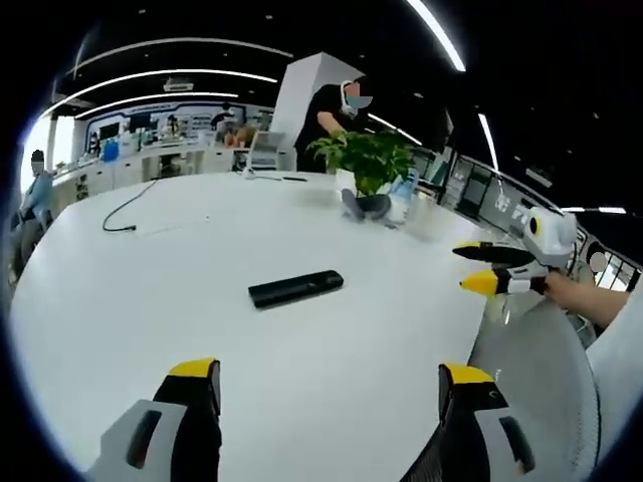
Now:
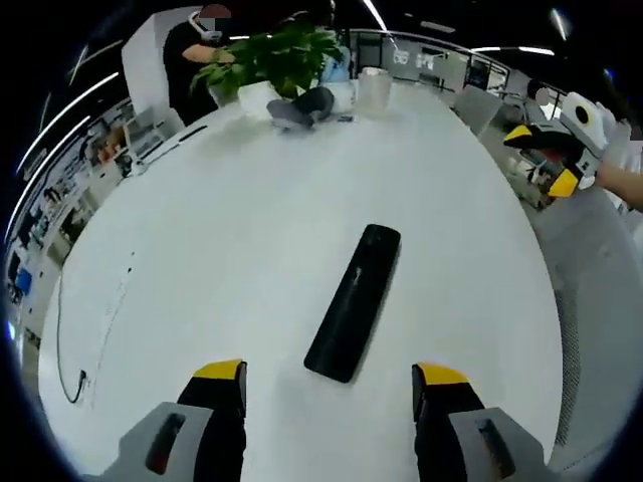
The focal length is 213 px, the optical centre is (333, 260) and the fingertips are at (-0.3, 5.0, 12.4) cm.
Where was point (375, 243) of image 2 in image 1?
[329, 282]
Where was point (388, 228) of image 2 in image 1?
[340, 276]
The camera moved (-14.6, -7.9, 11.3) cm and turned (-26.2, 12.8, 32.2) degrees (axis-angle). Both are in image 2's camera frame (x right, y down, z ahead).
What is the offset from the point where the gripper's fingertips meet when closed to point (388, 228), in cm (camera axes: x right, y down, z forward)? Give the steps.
In image 1: (340, 276)
Lens distortion: small
Corrected for the turn = (340, 276) rotated by (26.2, -12.8, -32.2) degrees = (272, 186)
Disparity in x = 272 - 388 = -116 px
Pixels from centre = 272 - 333 = -61 px
Depth = (focal length * move right - pixels from centre * move ahead) / disparity = (213 * (-14.6) - (-61) * 11.3) / (-116) = (-3109.8 - (-689.3)) / (-116) = -2420.5 / (-116) = 20.9 cm
Right of the camera: about 5.6 cm
Down from the camera: about -3.3 cm
Offset = (right, down, depth) - fingertips = (5.6, -3.3, 20.9) - (-0.3, 5.0, 12.4) = (5.9, -8.3, 8.5) cm
Between the fingers? no
